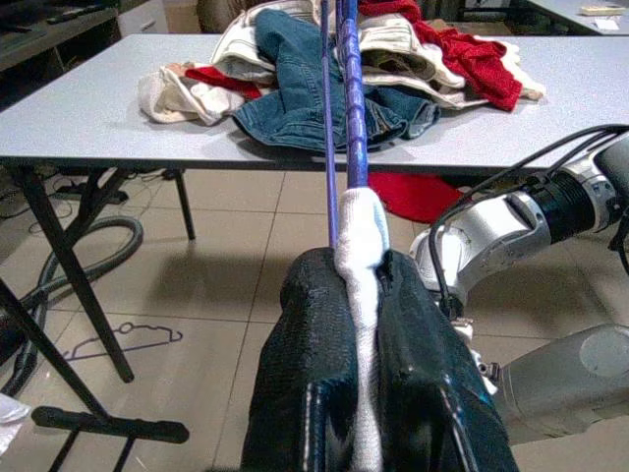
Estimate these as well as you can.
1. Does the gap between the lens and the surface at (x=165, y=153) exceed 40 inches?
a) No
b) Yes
a)
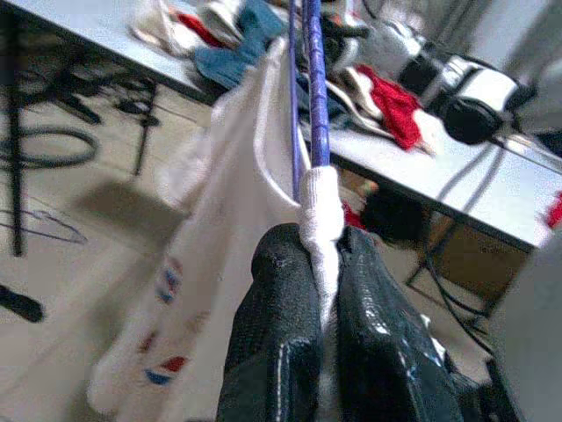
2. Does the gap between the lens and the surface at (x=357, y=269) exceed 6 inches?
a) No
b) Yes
a)
